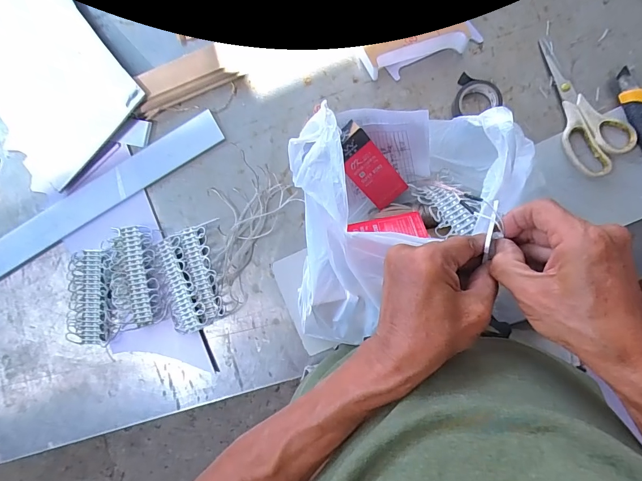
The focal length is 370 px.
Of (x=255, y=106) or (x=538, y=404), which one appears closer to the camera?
(x=538, y=404)

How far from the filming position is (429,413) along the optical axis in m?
0.249

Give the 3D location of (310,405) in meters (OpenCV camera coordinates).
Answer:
(-0.008, 0.128, 0.288)

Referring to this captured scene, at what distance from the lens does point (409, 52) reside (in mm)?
480

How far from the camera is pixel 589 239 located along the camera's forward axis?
23.4 cm

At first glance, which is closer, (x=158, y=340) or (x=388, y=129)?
(x=388, y=129)

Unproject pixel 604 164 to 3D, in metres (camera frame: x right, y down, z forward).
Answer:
(0.349, -0.093, 0.457)

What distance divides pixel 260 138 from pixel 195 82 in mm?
126

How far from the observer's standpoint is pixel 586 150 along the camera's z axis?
0.463 m

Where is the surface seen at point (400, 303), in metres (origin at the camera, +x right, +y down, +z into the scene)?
(0.058, 0.046, 0.269)

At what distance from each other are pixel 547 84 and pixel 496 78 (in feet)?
0.206

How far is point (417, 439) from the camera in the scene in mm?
251

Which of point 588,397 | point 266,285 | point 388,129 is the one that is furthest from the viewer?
point 266,285

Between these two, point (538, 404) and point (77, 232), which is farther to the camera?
point (77, 232)

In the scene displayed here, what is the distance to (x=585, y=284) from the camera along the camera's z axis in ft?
0.773

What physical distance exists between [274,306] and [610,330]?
15.16 inches

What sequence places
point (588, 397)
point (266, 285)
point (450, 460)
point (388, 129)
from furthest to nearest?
point (266, 285)
point (388, 129)
point (588, 397)
point (450, 460)

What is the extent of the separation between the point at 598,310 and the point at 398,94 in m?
0.376

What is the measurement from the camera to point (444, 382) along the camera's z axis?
276 mm

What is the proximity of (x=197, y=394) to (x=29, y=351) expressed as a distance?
27.4 cm

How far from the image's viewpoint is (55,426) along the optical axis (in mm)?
563

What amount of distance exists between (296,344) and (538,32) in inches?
20.60

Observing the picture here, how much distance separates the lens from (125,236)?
1.755ft
